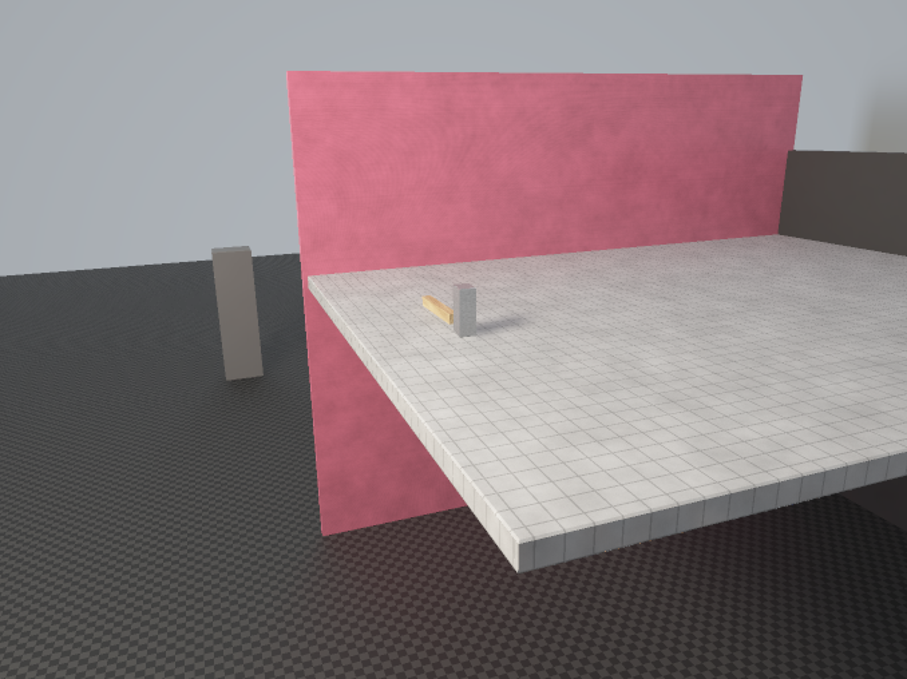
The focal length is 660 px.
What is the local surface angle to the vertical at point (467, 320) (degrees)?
approximately 0 deg
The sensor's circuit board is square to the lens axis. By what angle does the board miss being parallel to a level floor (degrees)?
approximately 72 deg
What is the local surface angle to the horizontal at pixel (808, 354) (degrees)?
approximately 0 deg
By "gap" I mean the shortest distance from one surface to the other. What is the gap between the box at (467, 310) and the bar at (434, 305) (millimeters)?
approximately 36 mm
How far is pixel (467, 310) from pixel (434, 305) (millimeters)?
approximately 145 mm
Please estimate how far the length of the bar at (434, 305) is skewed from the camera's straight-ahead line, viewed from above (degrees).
approximately 21 deg
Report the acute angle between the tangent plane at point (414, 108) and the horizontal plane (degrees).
approximately 90 deg
